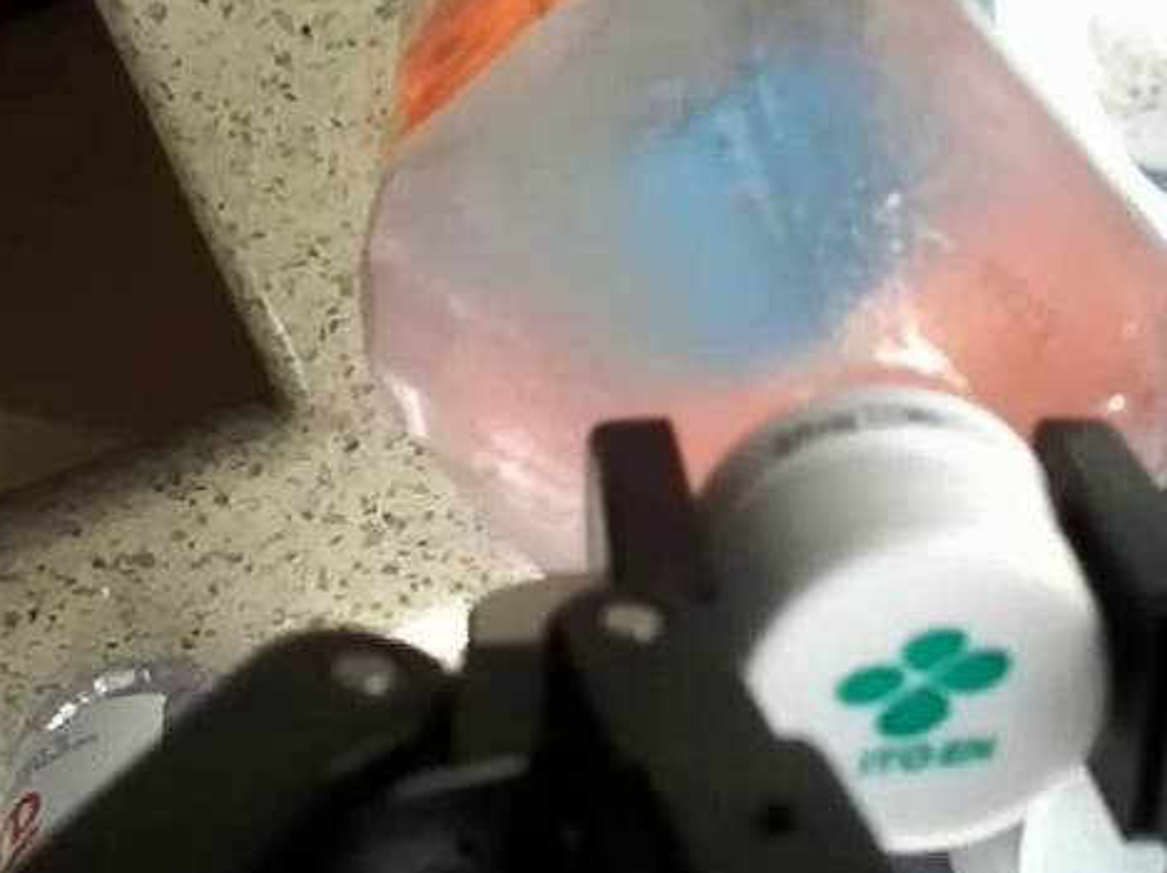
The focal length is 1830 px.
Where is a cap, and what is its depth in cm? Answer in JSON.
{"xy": [899, 575], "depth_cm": 13.5}
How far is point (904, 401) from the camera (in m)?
0.151
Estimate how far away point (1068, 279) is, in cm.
18.0
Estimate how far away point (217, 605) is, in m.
0.492
